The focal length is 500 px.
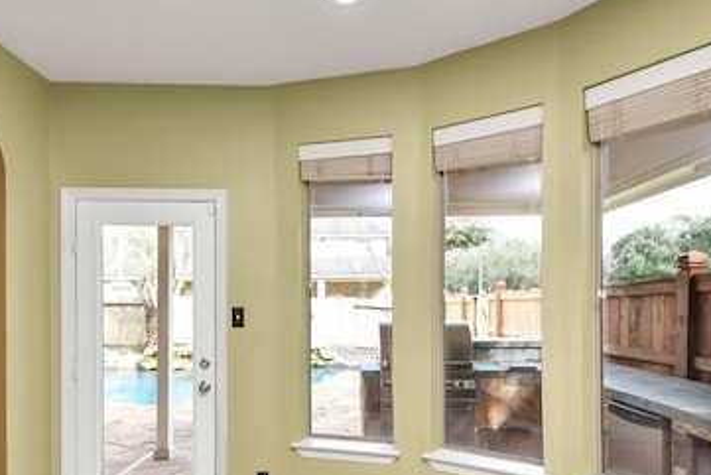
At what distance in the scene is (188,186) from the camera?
9.42ft

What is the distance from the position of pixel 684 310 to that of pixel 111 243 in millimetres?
2804

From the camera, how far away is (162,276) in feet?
9.21

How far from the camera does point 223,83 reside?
2.94 m

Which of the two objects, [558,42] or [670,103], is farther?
[558,42]

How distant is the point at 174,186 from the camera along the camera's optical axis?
2.87m

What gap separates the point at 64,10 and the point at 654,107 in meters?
2.41

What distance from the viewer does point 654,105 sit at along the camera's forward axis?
2.01m

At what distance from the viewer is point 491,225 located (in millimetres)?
2559

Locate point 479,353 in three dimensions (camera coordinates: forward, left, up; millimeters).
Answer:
(2521, -634, -610)

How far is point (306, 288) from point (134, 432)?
1.28 meters

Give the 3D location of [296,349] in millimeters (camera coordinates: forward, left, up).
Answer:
(2775, 337, -651)

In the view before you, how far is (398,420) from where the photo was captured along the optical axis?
2.55 metres

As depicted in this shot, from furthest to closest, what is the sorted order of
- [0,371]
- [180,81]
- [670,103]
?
[180,81]
[0,371]
[670,103]

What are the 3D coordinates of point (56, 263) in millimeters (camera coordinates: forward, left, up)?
(2777, 1668, -160)

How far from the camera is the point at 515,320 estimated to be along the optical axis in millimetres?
2427

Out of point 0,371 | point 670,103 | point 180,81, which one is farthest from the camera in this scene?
point 180,81

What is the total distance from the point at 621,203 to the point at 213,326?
6.91 ft

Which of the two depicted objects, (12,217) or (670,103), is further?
(12,217)

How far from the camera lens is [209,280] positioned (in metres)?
2.81

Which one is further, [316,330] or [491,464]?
[316,330]

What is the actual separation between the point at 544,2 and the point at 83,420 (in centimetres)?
305

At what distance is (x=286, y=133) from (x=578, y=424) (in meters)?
2.10
